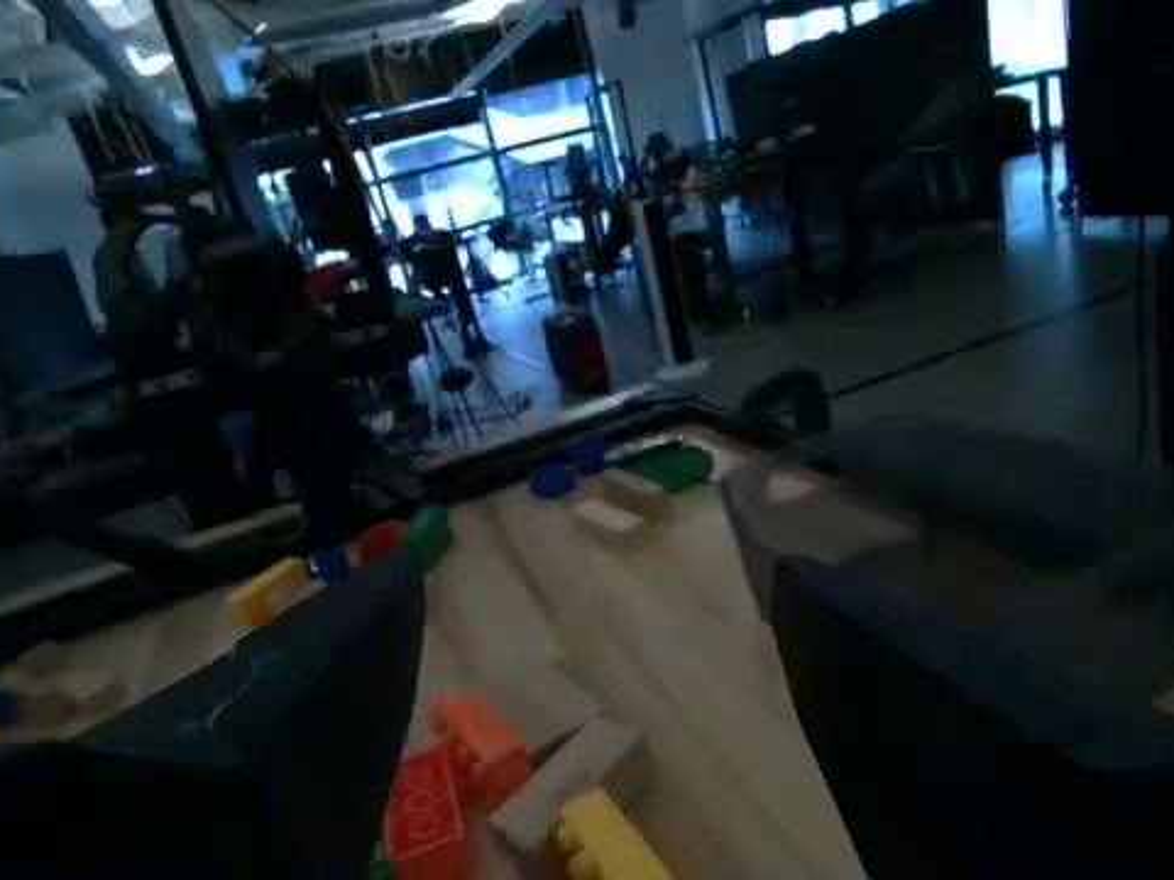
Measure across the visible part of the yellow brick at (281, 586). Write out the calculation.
Physical size ~ 6.0 cm
Endpoints: (238, 614), (306, 570)
Apparent size = sqrt((306 - 238)**2 + (614 - 570)**2) = 81 px
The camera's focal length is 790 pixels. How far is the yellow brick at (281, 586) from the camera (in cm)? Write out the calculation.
Distance = focal length * physical size / apparent size = 790 * 6.0 / 81 = 58.5 cm
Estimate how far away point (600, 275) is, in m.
4.88
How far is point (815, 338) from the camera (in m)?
3.99
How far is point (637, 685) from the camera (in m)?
0.43
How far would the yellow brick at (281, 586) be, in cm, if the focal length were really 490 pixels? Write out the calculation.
Distance = focal length * physical size / apparent size = 490 * 6.0 / 81 = 36.3 cm
